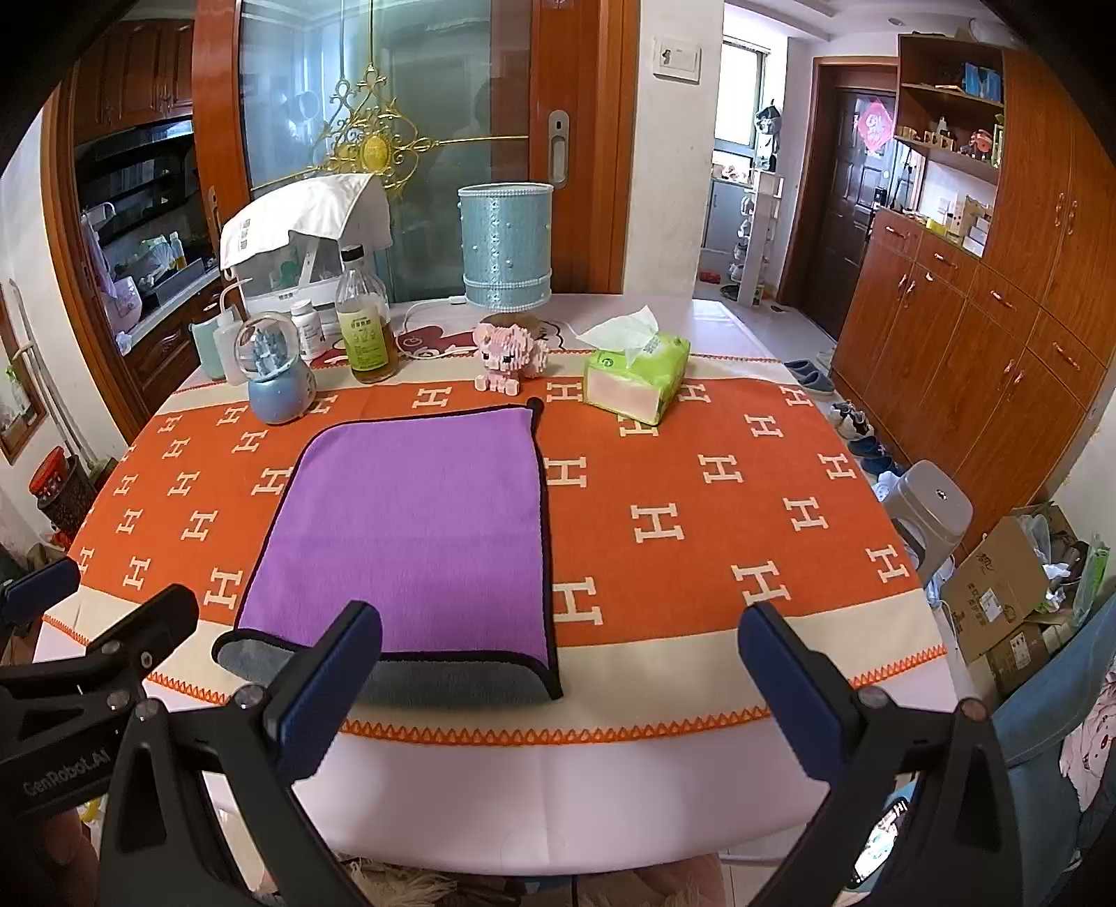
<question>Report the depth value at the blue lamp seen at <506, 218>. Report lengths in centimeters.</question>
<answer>48.6 centimeters</answer>
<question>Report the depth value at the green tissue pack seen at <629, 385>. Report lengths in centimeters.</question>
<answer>47.6 centimeters</answer>
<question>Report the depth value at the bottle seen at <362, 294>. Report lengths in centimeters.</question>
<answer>47.4 centimeters</answer>
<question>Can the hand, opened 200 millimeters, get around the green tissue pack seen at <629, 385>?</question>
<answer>yes</answer>
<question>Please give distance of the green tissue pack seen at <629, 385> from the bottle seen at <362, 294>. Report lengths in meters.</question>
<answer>0.361 meters</answer>
